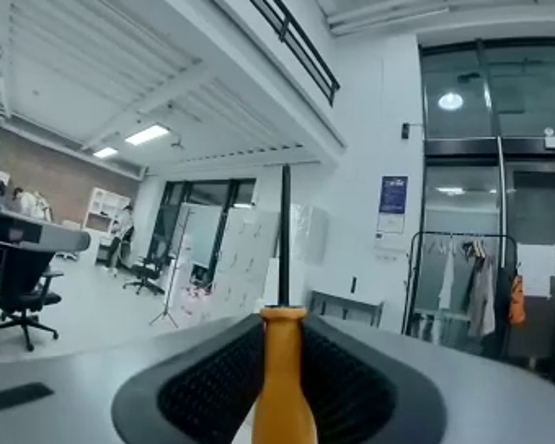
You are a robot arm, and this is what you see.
Input: What's the range from the camera to the point at 257,141?
Output: 3.53 m.
Input: What's the length of the vector from the point at 95,48 to the point at 257,141?
Output: 2.37 m.
Input: Estimate the real-world distance between the point at 214,302 and the point at 467,85.
Output: 4.55 m.
Input: Looking at this photo, what's the depth of the point at 214,302?
Output: 3.27 m.
Input: Estimate how far from the lens the point at 95,48 is.
Output: 1.80 m.
Input: how much behind the point at 467,85 is the point at 235,193
Output: 2.16 m.
